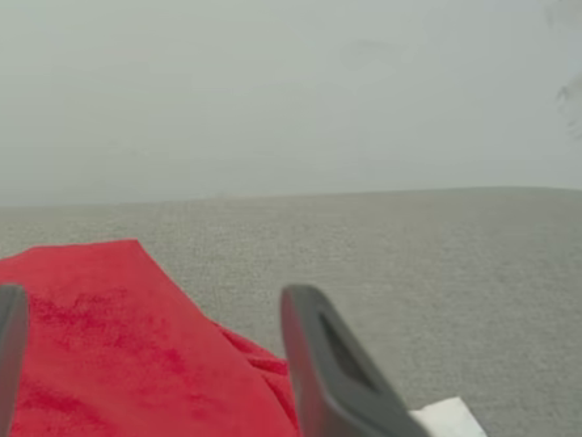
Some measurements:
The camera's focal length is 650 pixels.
Do you think point <460, 202> or point <105, 314> is closer to the camera?
Answer: Point <105, 314>
Between point <296, 5> and point <298, 148>, what's the distance? Write numbers in words.
Answer: Six inches
Compute the depth of point <298, 148> in camera coordinates. Write numbers in words.
Answer: Twenty-eight inches
